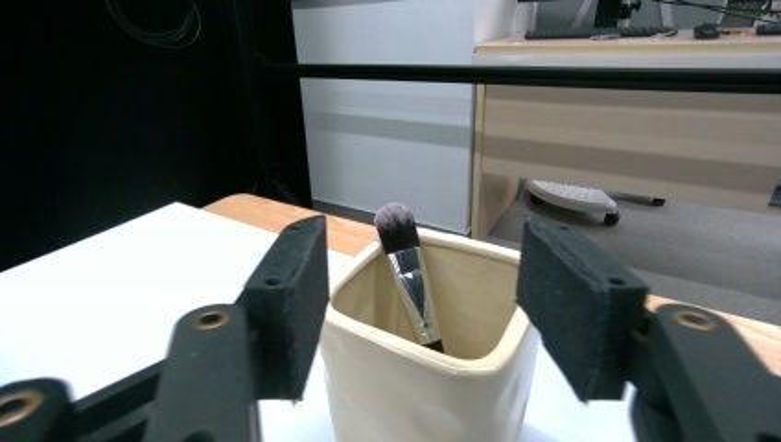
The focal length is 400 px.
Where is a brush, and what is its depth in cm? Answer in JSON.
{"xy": [395, 220], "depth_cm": 19.2}
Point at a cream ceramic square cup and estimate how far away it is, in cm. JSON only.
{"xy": [411, 393], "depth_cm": 13.7}
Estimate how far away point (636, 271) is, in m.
1.415
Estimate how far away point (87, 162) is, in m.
1.078
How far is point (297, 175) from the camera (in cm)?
156.9
